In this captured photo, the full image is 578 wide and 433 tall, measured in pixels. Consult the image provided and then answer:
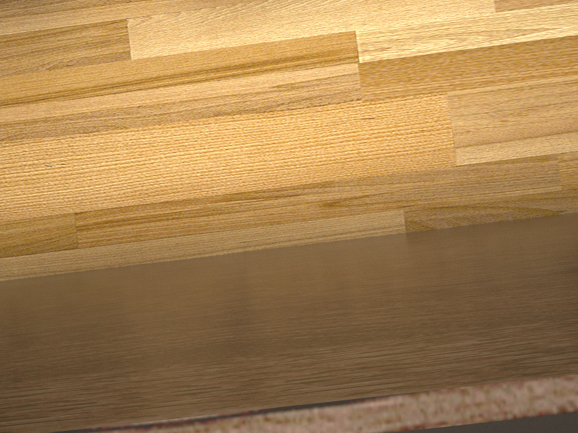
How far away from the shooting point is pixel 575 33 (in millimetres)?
1237

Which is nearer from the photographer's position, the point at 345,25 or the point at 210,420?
the point at 210,420

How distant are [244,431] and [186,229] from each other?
40.0 inches

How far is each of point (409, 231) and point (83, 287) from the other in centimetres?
75

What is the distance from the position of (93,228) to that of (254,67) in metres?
0.58

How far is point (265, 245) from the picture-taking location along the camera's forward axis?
1253 mm

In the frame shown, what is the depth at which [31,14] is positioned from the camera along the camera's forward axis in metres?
1.28

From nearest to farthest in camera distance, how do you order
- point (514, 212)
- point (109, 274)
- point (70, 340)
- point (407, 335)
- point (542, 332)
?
point (542, 332) → point (407, 335) → point (70, 340) → point (109, 274) → point (514, 212)

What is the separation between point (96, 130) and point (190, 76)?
274mm

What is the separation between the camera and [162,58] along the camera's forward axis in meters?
1.27

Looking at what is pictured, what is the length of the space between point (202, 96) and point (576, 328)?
3.50ft

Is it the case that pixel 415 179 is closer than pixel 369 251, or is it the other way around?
pixel 369 251

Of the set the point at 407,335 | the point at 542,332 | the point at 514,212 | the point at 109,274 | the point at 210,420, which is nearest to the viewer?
the point at 210,420

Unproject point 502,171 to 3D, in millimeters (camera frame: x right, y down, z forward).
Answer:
(529, -59, 1239)

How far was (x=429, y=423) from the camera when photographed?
0.27m

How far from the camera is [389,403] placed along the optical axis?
269mm

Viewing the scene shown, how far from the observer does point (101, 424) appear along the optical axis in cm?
28

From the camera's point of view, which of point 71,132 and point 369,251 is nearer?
point 369,251

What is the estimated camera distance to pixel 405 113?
49.1 inches

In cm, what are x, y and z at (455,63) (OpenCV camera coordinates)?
(42, -33, 125)

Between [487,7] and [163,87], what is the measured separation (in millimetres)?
836

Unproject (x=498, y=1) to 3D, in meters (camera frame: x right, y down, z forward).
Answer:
(0.52, -0.48, 1.24)

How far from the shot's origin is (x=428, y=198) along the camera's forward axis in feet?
4.08
